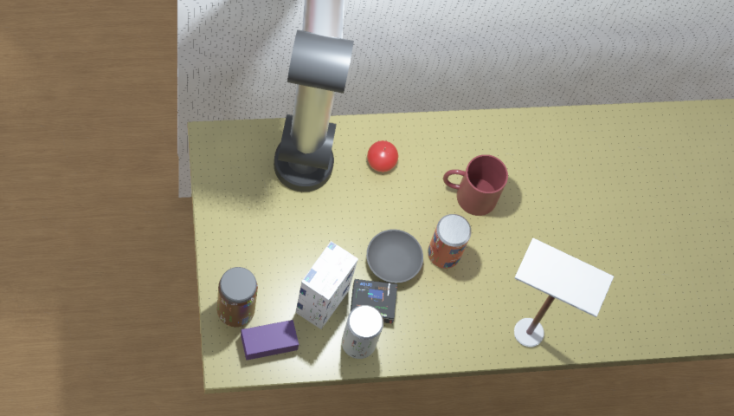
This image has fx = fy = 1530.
**Question:** Camera-to-box at pixel x=376, y=297 range? Answer in meters. Roughly is fine.
**Answer:** 2.9 metres.

**Question:** How far apart are the can at pixel x=362, y=331 and the surface at x=363, y=211 in real space, point to point? Answer in meters. Roughly is fine.
**Answer:** 0.3 metres.

**Question:** How far back from the lens is the bowl at pixel x=395, y=256? Answer in meters. Roughly is fine.
**Answer:** 2.9 metres.

**Question:** Estimate the camera's range to the can at pixel x=362, y=331. Answer in meters. Roughly is fine.
**Answer:** 2.8 metres.

**Question:** How far is the jar at pixel x=236, y=296 from me, looking through this camera? Answer in meters. Roughly is fine.
**Answer:** 2.7 metres.

**Question:** Is the surface at x=405, y=285 less than 6 metres away from where the picture was taken? (yes/no)
**Answer:** Yes.

